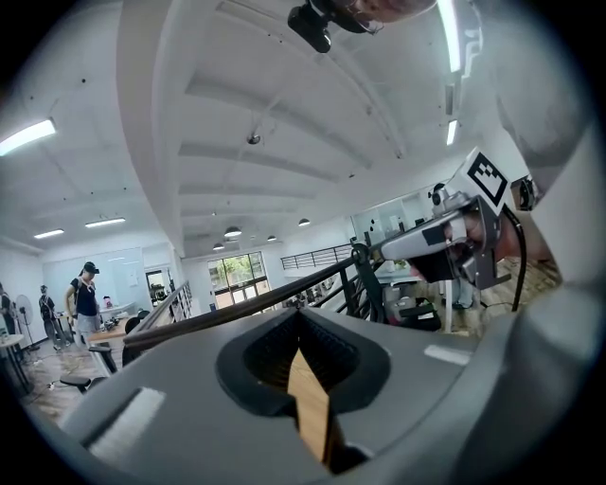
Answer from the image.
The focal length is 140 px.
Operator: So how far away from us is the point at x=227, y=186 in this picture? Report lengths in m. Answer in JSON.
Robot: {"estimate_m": 4.19}
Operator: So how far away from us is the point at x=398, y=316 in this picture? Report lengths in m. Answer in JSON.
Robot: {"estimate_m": 0.90}
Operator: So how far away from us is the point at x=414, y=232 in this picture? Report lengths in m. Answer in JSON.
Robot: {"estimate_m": 0.14}
